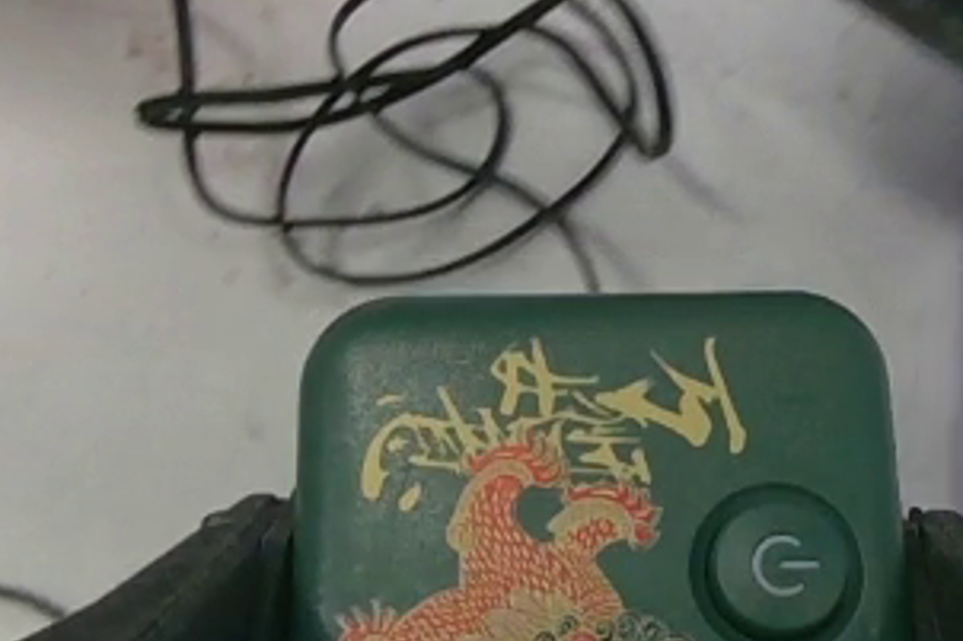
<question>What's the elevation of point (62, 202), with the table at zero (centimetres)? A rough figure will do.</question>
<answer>0 centimeters</answer>
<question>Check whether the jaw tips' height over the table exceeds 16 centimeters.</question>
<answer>no</answer>
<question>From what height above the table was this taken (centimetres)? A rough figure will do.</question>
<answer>24 centimeters</answer>
